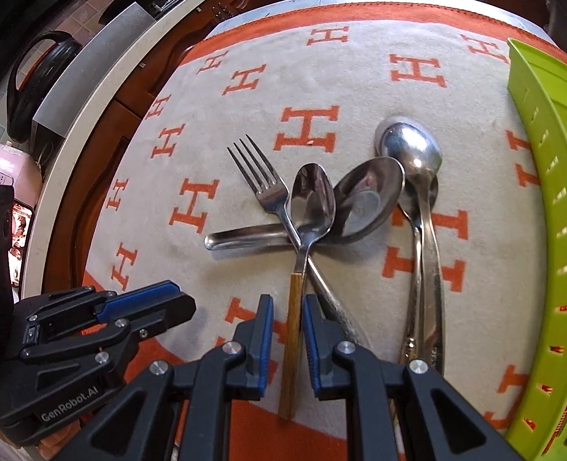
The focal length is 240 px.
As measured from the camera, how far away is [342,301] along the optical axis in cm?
12.1

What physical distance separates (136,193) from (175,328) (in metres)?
0.169

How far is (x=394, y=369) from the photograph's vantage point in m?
0.067

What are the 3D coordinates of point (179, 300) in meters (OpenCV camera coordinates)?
(-0.061, 0.041, 0.127)

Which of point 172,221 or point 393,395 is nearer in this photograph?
point 393,395

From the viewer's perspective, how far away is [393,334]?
0.343ft

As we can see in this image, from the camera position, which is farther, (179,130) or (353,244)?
(179,130)

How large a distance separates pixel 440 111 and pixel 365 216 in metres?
0.107

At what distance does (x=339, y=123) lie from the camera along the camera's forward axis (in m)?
0.155

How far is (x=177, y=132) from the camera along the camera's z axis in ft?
0.790

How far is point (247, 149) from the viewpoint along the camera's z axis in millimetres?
182

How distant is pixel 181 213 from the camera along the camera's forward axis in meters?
0.193

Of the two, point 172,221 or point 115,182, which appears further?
point 115,182

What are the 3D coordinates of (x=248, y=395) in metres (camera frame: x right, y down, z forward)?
(-0.012, 0.054, 0.065)

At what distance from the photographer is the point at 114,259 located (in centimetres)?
22.7

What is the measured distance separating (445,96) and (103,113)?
1.630ft

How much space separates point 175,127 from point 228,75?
90 mm
